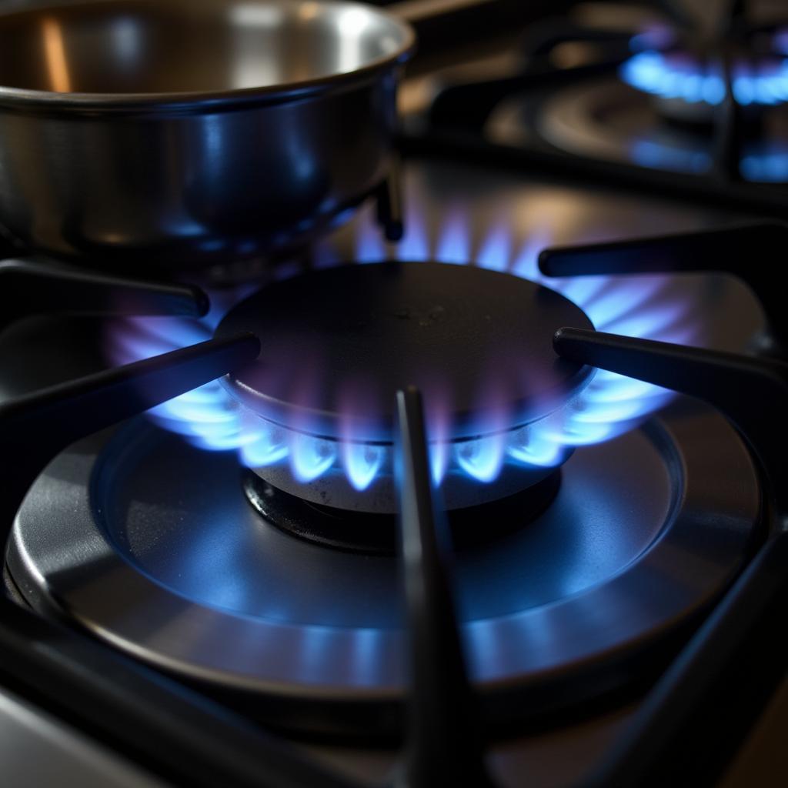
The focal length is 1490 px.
Between the point at [124, 70] and the burner ring at [348, 606], the lens is nearest to the burner ring at [348, 606].
Between the point at [174, 603] and the point at [144, 171], the lens is nearest to the point at [174, 603].
The camera is separated from the burner base at [385, 525] by 34.2 cm.
The direct distance between the round burner cap at [402, 348] and the burner ring at [348, 606] works out to 6.5 cm.
Along the camera's viewing axis, the round burner cap at [402, 348] is 35.4 cm out.
The point at [307, 504] has a depth from the camera of 35.0 cm.
In the real scene, the point at [174, 603] and the burner base at [385, 525] are separated by 5.3 cm, point to point.
The point at [307, 504] lies at a distance from the point at [124, 70] of about 20.4 cm.
